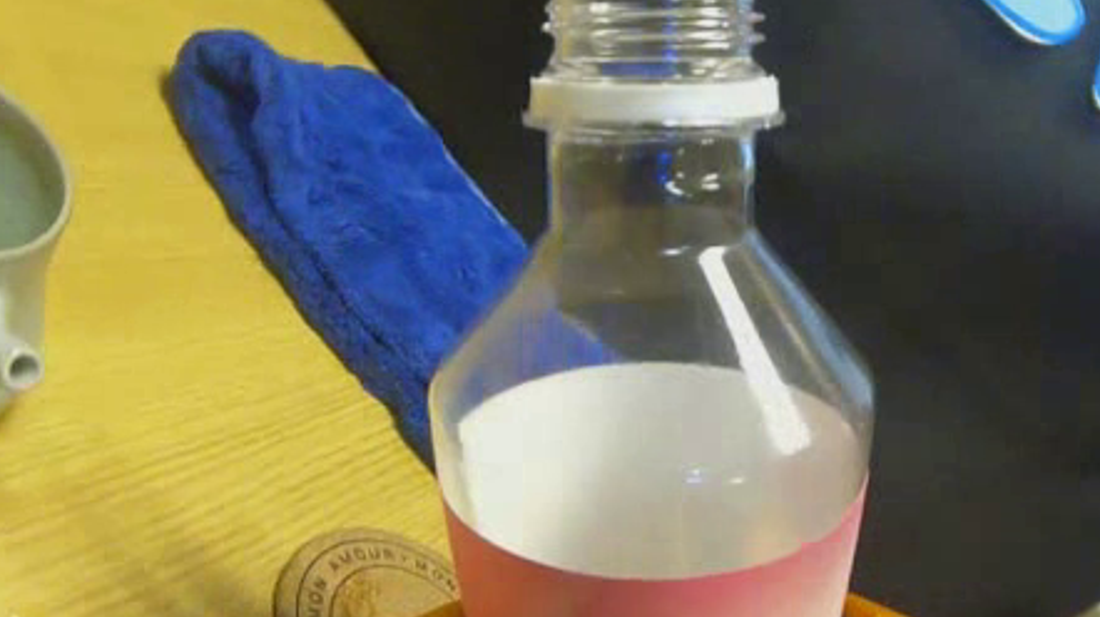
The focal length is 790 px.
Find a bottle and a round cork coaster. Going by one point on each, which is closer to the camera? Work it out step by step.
Bottle: at (648, 389), depth: about 8.4 cm
Round cork coaster: at (359, 583), depth: about 21.6 cm
Comparison: 8.4 < 21.6
Closer: bottle
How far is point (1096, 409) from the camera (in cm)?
46.2
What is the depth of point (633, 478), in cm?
8.0
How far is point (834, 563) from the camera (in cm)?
9.1
